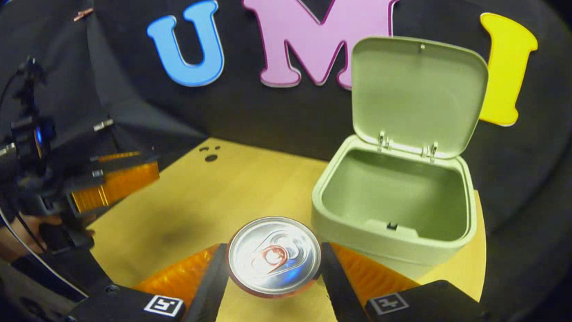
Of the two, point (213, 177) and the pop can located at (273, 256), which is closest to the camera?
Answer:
The pop can located at (273, 256).
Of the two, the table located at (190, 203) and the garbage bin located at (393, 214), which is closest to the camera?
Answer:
The garbage bin.
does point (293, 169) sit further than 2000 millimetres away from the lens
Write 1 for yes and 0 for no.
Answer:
0
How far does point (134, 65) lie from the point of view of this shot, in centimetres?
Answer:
58.8 centimetres.
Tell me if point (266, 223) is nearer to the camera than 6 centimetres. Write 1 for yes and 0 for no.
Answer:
0
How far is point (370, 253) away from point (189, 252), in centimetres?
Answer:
43.9 centimetres.
